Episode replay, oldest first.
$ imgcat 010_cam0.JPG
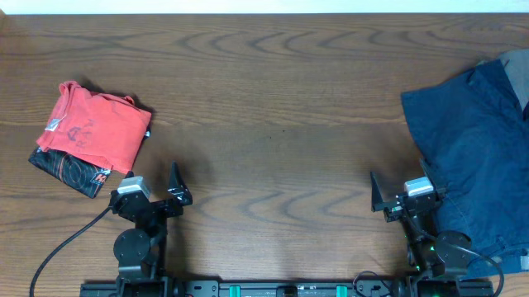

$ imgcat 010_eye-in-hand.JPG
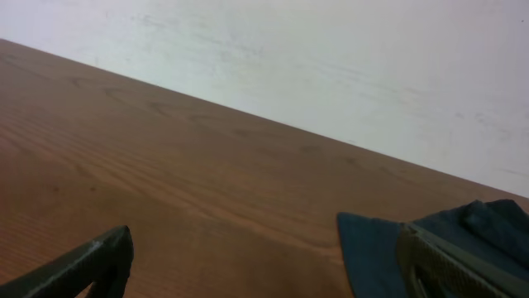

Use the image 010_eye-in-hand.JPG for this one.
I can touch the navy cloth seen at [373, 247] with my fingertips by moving 14.4 centimetres right, 19.2 centimetres down and 19.2 centimetres forward.
